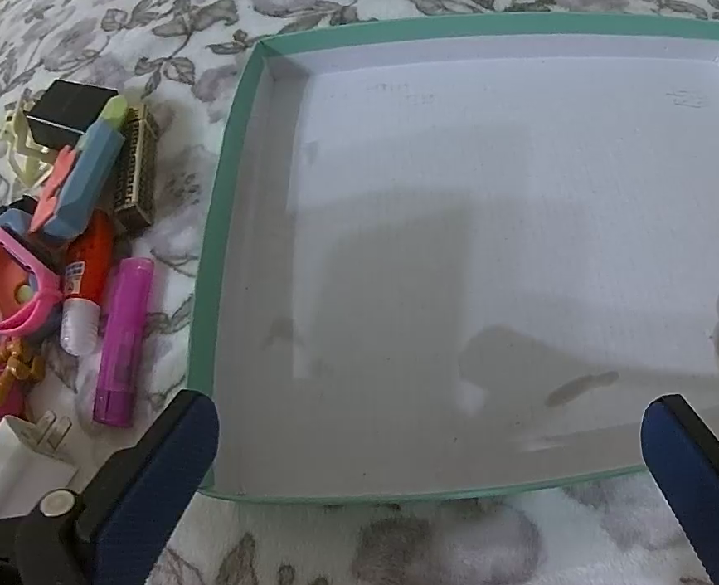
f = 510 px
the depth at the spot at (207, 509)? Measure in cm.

The spot at (207, 509) sits about 18.8 centimeters away.

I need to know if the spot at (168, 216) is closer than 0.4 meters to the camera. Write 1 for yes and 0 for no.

1

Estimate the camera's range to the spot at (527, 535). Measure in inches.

Estimated at 6.5 inches.

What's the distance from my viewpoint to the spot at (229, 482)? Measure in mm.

That's 189 millimeters.

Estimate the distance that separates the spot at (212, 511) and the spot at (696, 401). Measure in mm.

approx 199 millimeters

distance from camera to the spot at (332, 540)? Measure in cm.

Roughly 17.6 centimeters.

